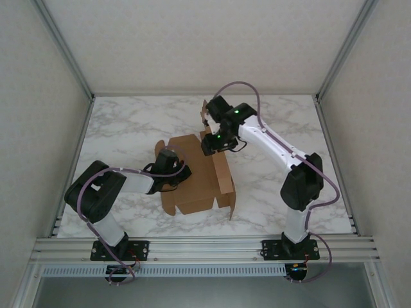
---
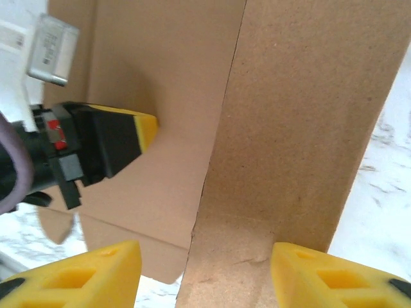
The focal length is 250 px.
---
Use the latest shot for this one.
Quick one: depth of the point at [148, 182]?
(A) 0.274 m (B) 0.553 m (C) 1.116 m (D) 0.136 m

(A) 0.274 m

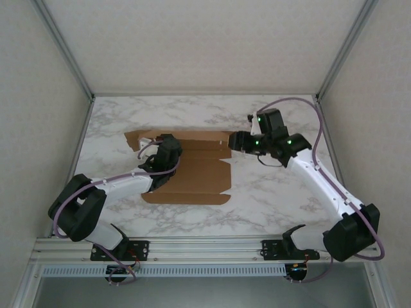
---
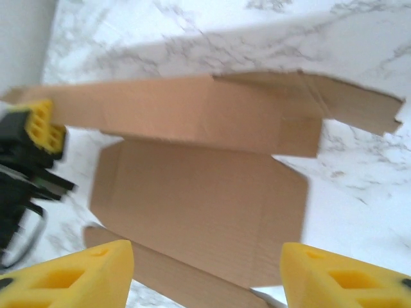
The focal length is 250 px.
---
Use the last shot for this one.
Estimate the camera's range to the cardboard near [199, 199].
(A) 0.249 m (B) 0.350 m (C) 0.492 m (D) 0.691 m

(B) 0.350 m

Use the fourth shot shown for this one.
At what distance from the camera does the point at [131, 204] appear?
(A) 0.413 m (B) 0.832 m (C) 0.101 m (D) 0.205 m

(A) 0.413 m

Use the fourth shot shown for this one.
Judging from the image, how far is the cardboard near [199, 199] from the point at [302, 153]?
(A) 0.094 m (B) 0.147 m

(B) 0.147 m

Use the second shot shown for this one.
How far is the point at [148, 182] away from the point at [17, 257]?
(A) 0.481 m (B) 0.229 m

(B) 0.229 m

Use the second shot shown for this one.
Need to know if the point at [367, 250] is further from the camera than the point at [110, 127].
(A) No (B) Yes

(B) Yes

